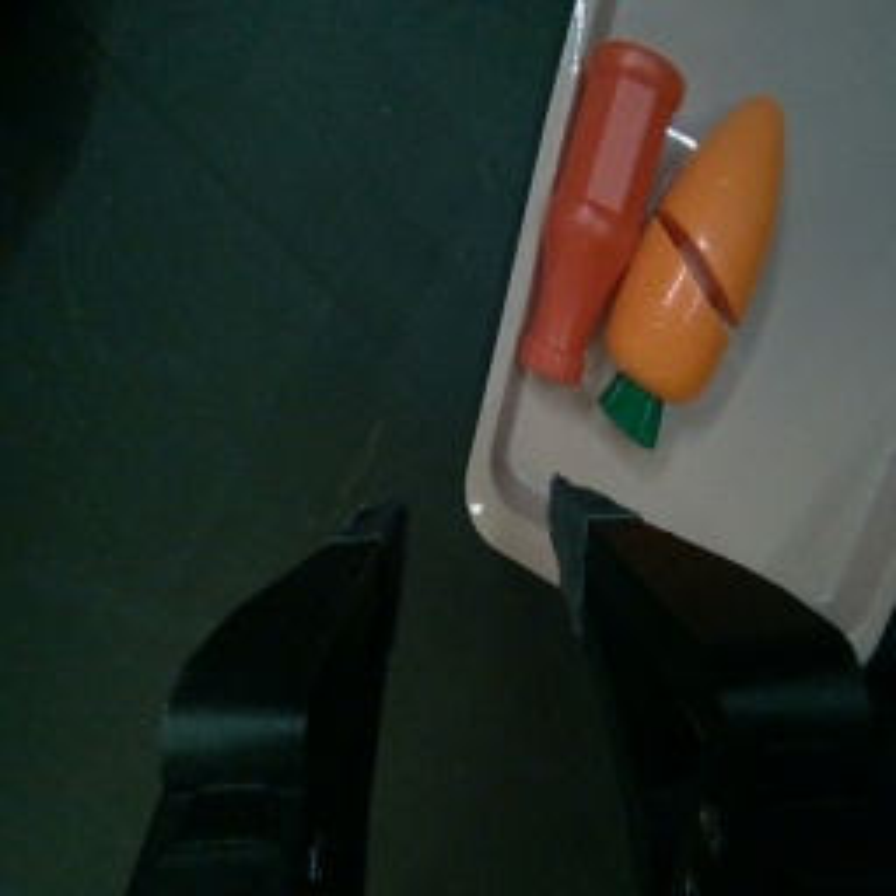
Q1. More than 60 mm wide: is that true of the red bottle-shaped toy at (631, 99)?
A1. No

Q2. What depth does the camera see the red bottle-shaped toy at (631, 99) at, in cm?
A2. 16.0 cm

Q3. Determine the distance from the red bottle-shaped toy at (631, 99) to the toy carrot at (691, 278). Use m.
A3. 0.043 m

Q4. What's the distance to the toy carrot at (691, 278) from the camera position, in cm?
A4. 16.1 cm

